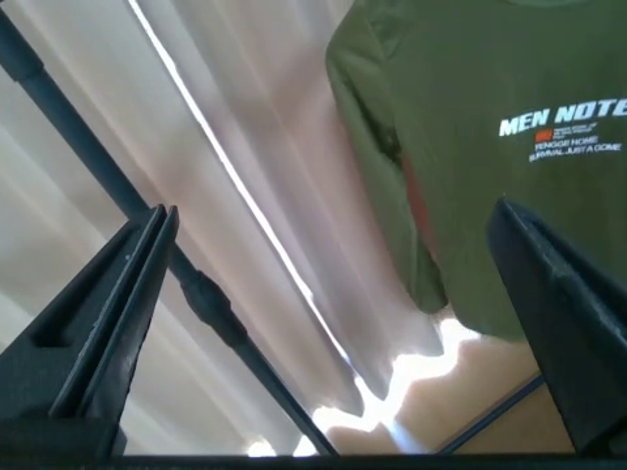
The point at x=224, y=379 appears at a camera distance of thirty inches.
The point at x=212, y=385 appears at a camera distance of thirty inches.
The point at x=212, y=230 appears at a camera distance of twenty-four inches.
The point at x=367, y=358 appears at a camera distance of thirty-six inches.
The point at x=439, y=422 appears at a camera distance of thirty-eight inches.
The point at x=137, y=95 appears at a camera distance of nineteen inches.
